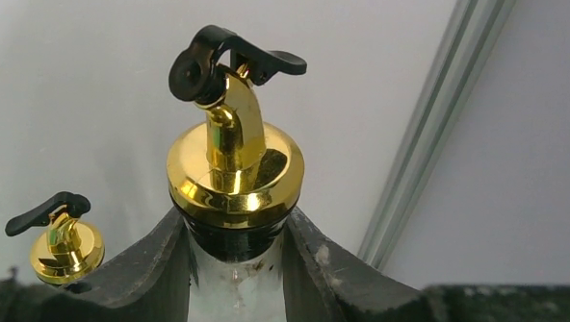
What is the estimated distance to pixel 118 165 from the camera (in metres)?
0.381

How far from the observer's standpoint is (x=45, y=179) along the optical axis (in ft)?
1.183

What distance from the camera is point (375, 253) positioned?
0.623 m

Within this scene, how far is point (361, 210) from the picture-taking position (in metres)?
0.580

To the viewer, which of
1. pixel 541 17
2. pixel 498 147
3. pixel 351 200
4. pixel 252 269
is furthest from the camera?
pixel 351 200

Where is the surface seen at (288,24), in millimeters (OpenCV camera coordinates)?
(2, -114, 347)

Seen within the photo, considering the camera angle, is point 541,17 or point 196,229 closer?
point 196,229

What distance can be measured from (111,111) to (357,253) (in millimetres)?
452

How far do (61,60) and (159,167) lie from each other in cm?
14.2

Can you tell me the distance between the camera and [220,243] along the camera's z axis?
10.9 centimetres

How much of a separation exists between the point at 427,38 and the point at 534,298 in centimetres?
41.2

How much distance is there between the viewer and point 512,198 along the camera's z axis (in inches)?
16.08

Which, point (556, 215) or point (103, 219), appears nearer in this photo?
point (556, 215)

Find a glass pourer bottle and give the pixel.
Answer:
(234,171)

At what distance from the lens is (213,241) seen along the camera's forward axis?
0.109 metres

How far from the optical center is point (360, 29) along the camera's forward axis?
0.376m

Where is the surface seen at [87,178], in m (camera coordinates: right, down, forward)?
(-0.189, 0.017, 0.377)

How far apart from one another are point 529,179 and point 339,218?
243mm
